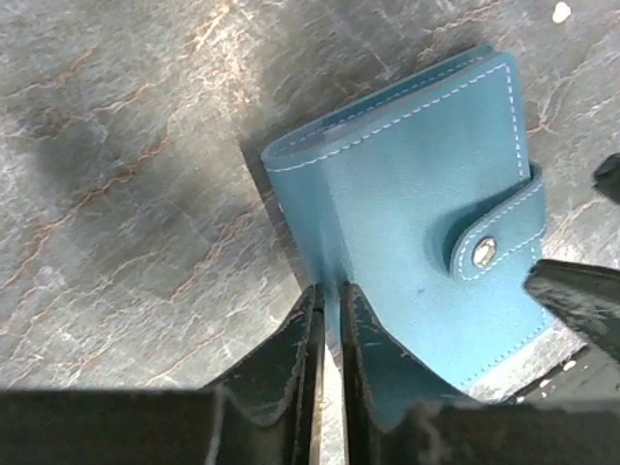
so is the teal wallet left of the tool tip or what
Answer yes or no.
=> No
